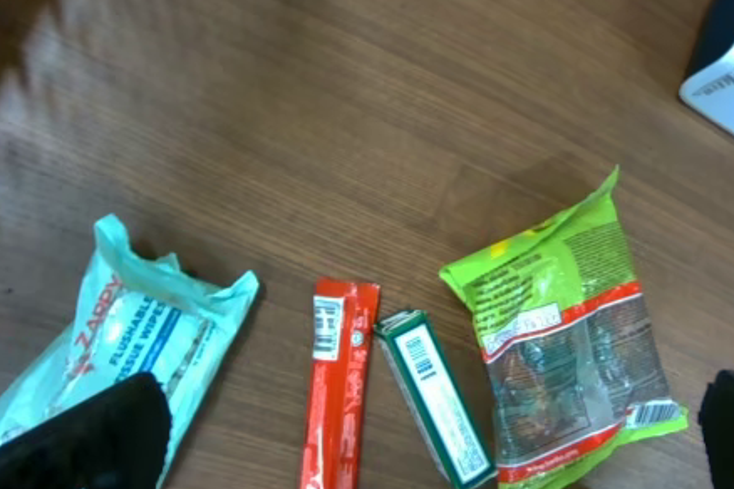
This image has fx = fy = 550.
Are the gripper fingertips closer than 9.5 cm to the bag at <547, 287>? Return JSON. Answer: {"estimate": false}
